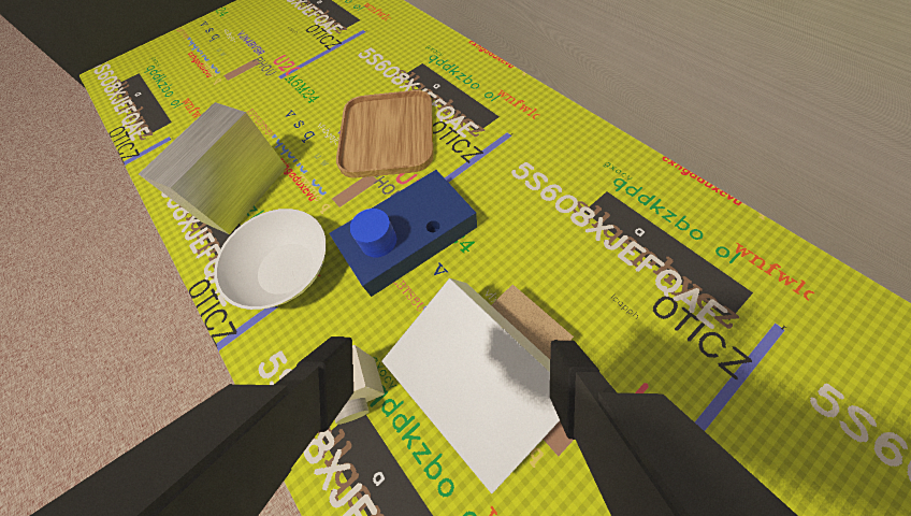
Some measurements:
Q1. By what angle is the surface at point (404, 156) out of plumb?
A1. 90 deg

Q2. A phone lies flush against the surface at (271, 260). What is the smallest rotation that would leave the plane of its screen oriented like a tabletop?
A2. 1 deg

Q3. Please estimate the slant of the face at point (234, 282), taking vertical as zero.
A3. 36 deg

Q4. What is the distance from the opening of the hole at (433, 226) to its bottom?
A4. 17 millimetres

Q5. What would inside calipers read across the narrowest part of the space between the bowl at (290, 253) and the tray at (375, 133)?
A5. 91 millimetres

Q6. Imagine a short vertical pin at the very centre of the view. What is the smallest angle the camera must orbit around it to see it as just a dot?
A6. 28 deg

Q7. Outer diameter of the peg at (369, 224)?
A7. 42 millimetres

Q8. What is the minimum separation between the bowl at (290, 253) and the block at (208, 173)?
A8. 43 millimetres

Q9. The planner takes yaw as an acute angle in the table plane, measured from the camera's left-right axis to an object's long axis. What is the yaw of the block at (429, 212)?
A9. 35 deg

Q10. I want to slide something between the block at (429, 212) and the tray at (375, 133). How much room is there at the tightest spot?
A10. 37 millimetres

